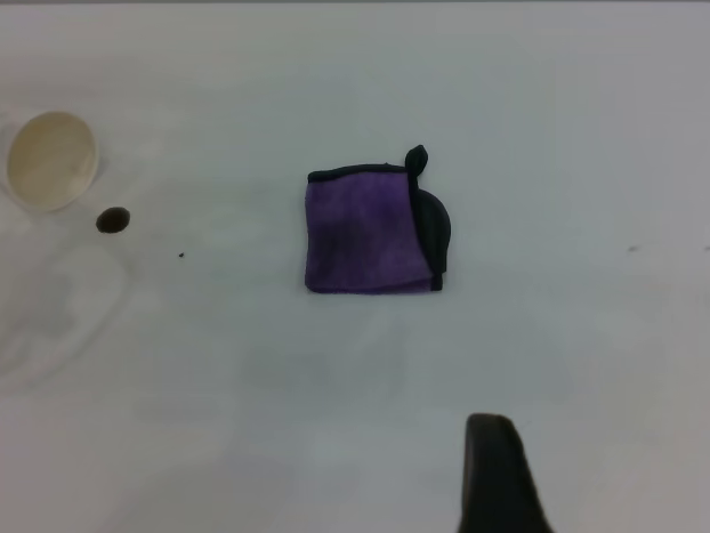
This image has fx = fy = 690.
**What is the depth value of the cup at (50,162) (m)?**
0.633 m

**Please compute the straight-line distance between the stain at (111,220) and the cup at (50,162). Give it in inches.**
3.4 in

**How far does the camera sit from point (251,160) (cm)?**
64.0 cm

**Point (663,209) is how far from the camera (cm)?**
58.8 cm

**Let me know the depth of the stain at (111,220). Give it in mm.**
607 mm

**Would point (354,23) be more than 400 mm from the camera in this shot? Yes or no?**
yes

